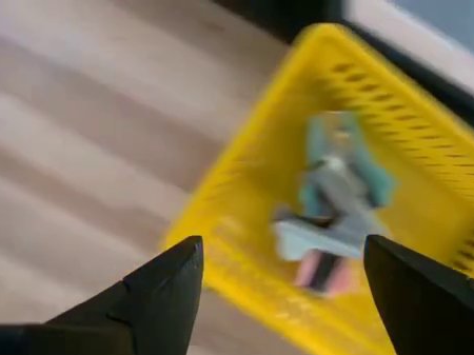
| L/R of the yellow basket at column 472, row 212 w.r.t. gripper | Right |
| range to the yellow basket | 19.0 cm |
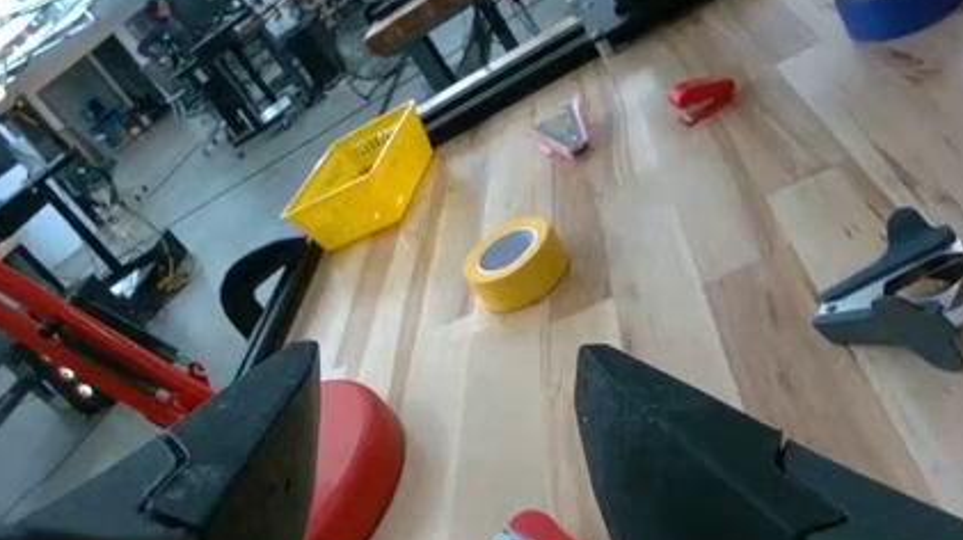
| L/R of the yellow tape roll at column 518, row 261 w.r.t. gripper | Right |
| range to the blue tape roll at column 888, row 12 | 42.0 cm |
